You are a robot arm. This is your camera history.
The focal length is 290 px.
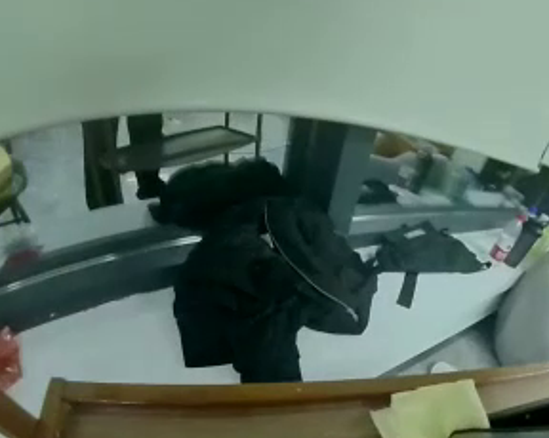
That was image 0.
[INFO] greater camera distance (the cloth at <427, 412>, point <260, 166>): point <260, 166>
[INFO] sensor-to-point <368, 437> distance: 5.3 in
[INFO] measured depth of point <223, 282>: 19.7 in
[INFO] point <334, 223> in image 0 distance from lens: 26.7 in
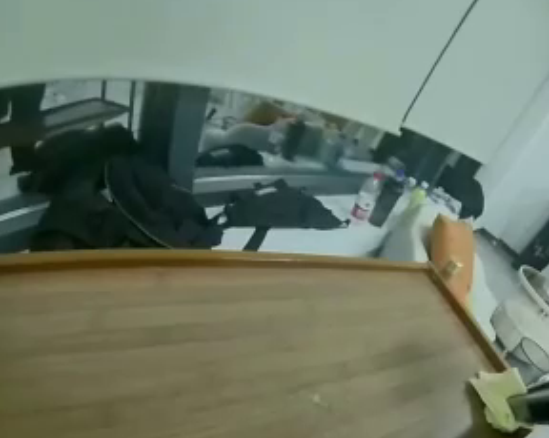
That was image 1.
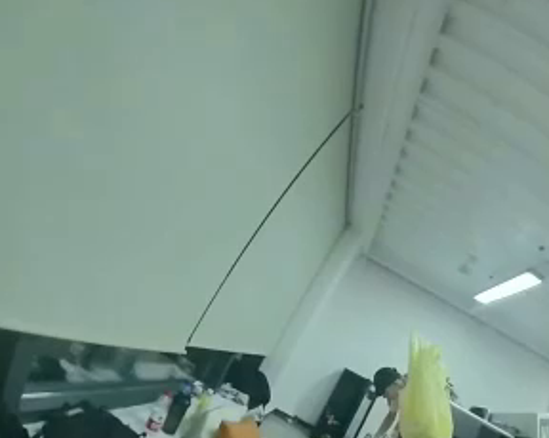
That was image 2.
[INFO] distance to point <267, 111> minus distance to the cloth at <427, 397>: 44.7 in
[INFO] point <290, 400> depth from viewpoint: 128.5 in
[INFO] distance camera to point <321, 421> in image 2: 120.0 in
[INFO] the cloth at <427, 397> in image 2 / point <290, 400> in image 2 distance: 149.7 in
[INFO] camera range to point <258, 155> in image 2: 53.8 in
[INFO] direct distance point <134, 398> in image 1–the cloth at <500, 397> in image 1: 14.0 in
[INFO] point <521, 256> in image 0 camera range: 32.3 in
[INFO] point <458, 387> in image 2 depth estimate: 113.3 in
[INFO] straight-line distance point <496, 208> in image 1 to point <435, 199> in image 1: 54.1 in
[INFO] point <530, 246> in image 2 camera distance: 78.8 in
